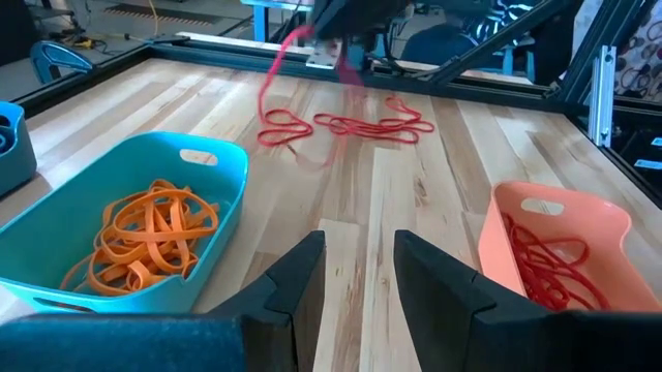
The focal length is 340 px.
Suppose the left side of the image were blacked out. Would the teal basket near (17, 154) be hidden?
yes
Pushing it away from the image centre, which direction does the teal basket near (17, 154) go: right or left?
left
